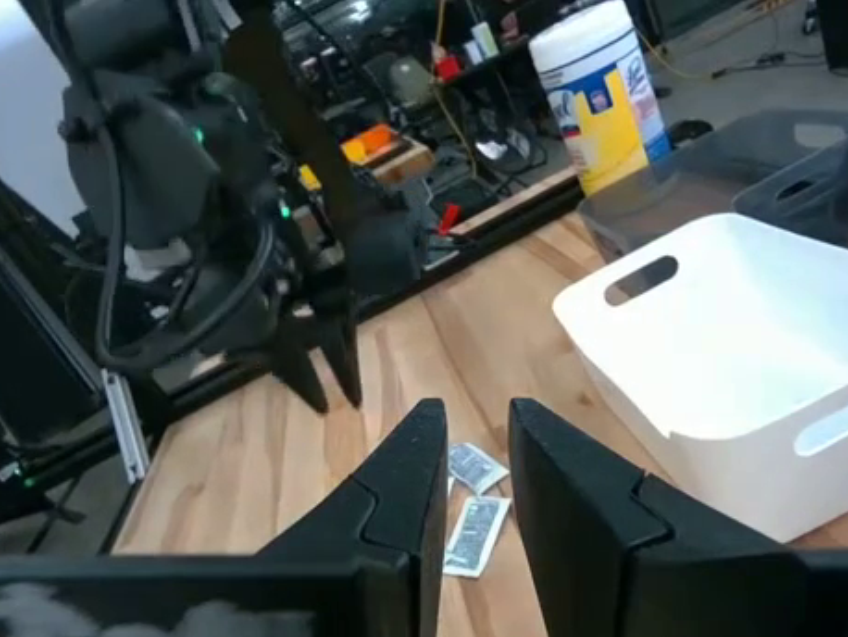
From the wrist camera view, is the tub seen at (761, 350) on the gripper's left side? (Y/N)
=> N
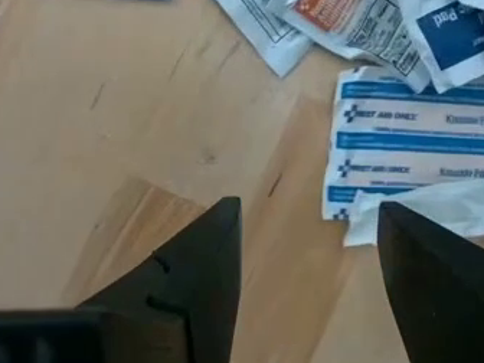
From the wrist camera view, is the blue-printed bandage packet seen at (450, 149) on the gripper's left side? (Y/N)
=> N
